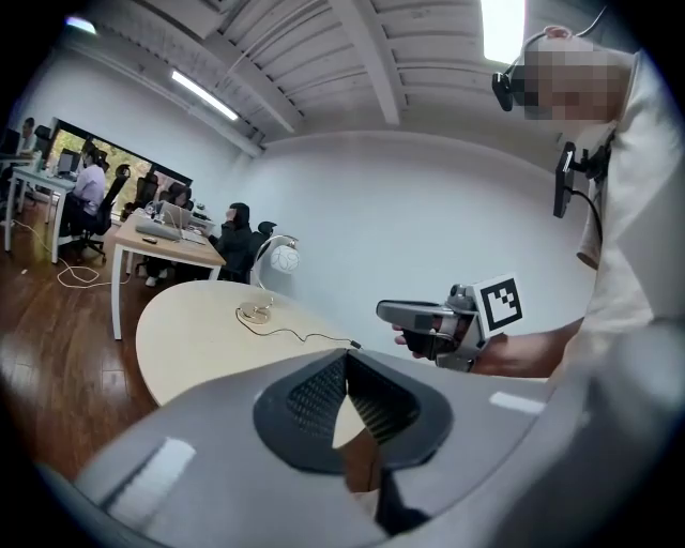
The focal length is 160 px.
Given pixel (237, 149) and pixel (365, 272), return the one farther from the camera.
Pixel (237, 149)
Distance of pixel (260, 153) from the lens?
~2.58 metres
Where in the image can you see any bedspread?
Not visible
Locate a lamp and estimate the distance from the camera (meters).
(284, 257), 0.63 metres
